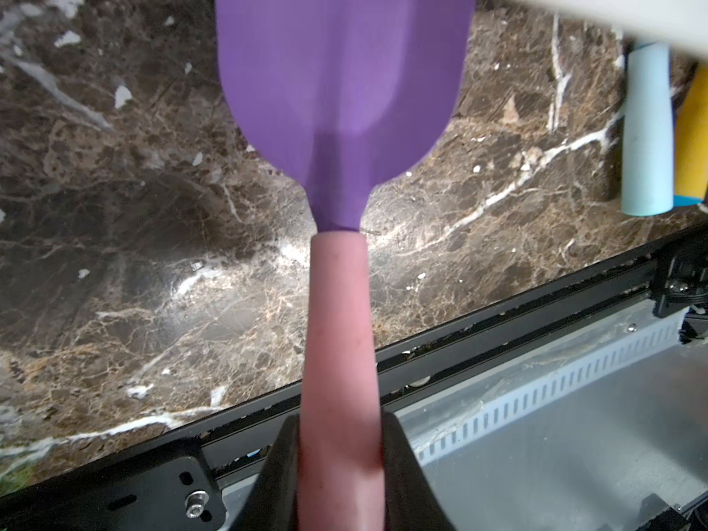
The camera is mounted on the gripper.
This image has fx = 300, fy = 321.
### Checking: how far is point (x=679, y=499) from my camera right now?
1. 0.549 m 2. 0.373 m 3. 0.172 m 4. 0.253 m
1

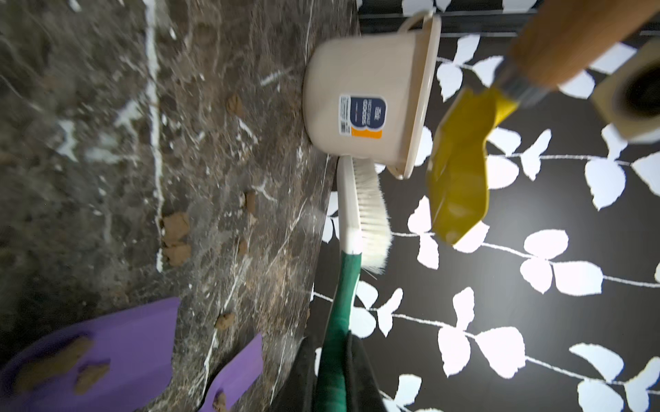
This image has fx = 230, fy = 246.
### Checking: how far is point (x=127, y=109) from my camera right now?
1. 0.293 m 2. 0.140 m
2

